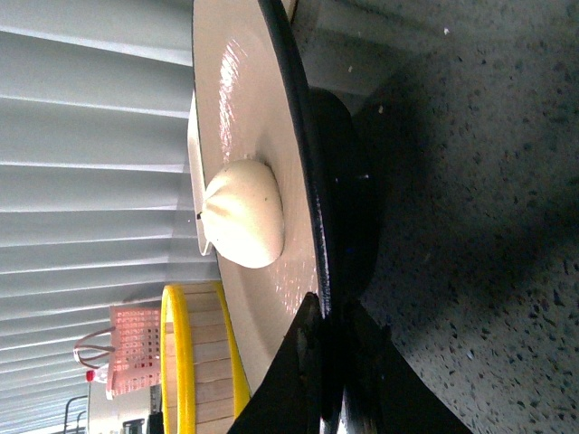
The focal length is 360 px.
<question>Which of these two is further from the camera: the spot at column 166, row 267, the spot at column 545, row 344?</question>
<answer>the spot at column 166, row 267</answer>
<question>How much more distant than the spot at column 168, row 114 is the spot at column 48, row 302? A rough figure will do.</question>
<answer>0.49 m</answer>
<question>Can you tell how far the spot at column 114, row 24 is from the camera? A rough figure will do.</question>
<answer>0.51 m</answer>
